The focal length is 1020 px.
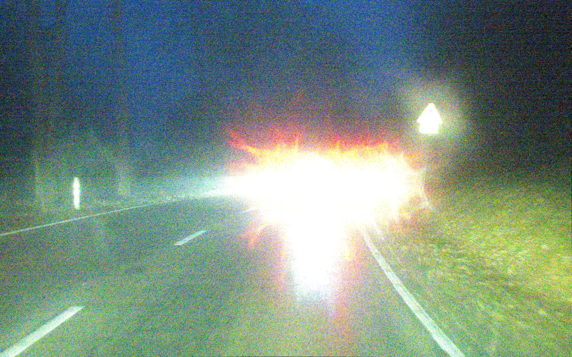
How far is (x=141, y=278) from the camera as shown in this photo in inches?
506

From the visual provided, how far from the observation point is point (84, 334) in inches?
356

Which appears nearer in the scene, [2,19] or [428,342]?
[428,342]

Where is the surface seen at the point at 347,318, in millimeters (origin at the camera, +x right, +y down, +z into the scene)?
(626, 1405, 10051)

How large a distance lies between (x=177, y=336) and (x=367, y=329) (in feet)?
5.89

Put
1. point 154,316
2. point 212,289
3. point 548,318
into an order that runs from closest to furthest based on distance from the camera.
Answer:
1. point 548,318
2. point 154,316
3. point 212,289

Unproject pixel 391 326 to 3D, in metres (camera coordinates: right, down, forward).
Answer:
(1.02, 1.43, 9.64)

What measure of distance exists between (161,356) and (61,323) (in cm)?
163

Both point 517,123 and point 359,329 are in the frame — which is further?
point 517,123

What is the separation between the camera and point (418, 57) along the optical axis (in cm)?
3443

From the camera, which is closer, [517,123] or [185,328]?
[185,328]

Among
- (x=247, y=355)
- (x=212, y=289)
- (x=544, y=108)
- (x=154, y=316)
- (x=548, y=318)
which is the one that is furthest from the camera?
(x=544, y=108)

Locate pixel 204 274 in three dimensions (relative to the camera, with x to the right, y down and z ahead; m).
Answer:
(-1.04, 1.31, 13.46)

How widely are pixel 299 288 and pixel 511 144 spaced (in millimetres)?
22976

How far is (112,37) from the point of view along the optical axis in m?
49.0

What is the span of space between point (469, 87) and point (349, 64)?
411 cm

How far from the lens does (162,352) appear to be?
8.30 meters

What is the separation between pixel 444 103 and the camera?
113 feet

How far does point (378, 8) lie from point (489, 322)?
85.6 feet

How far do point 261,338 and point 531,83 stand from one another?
26.8 metres

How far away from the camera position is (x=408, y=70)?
1360 inches

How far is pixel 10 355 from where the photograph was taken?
781 cm

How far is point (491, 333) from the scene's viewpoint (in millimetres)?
8326
